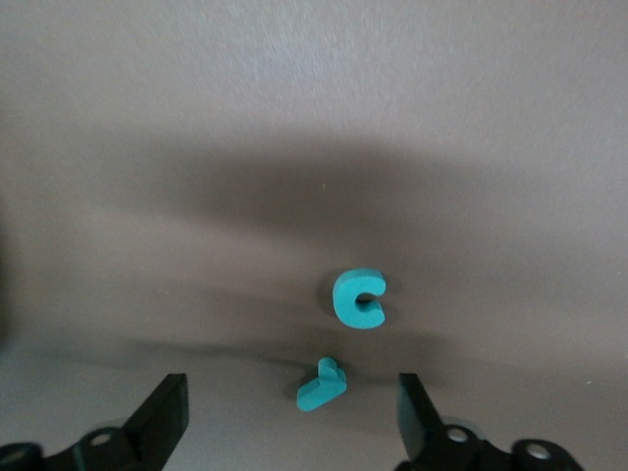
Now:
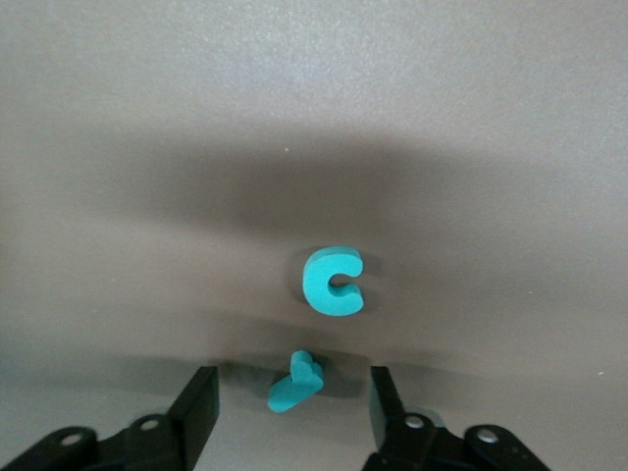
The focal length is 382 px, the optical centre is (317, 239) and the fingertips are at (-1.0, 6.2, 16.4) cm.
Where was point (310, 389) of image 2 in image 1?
[335, 391]
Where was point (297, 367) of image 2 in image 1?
[324, 372]
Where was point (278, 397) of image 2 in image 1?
[305, 398]
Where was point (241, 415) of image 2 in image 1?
[270, 409]
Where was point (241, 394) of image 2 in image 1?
[270, 390]
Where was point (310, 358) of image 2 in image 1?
[335, 365]
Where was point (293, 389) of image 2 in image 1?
[320, 391]
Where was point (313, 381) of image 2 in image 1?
[338, 384]
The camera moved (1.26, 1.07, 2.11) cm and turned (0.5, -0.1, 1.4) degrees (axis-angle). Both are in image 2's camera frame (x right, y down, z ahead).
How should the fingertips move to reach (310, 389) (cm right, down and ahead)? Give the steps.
Same point in image 1: (335, 391)
Lens distortion: small
With the camera's turn undone = (335, 391) rotated by (-0.5, 0.1, -1.4) degrees = (339, 394)
Shift in x = 339 − 310 = 29 px
Pixels from centre = 339 − 317 = 22 px
Depth = (focal length × move right − pixels from centre × move ahead) ÷ shift = (382 × 1.26 − 22 × 2.11) ÷ 29 = (481.32 − 46.42) ÷ 29 = 434.9 ÷ 29 = 15.0 cm
Right of the camera = (x − centre x) × depth ÷ focal length = (310 − 317) × 15.0 ÷ 382 = -0.3 cm
Down from the camera = (y − centre y) × depth ÷ focal length = (389 − 239) × 15.0 ÷ 382 = 5.9 cm
From the fingertips = (right, down, depth) − fingertips = (-0.3, 5.9, 15.0) − (-1.0, 6.2, 16.4) = (0.7, -0.3, -1.4) cm
Is that point where the fingertips would close? yes
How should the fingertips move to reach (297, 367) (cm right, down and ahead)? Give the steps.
Same point in image 1: (324, 372)
Lens distortion: small
With the camera's turn undone = (324, 372) rotated by (-0.5, 0.1, -1.4) degrees = (328, 376)
Shift in x = 328 − 297 = 31 px
Pixels from centre = 328 − 317 = 11 px
Depth = (focal length × move right − pixels from centre × move ahead) ÷ shift = (382 × 1.26 − 11 × 2.11) ÷ 31 = (481.32 − 23.21) ÷ 31 = 458.11 ÷ 31 = 14.8 cm
Right of the camera = (x − centre x) × depth ÷ focal length = (297 − 317) × 14.8 ÷ 382 = -0.8 cm
Down from the camera = (y − centre y) × depth ÷ focal length = (367 − 239) × 14.8 ÷ 382 = 5.0 cm
From the fingertips = (right, down, depth) − fingertips = (-0.8, 5.0, 14.8) − (-1.0, 6.2, 16.4) = (0.2, -1.2, -1.6) cm
Is that point where the fingertips would close? maybe
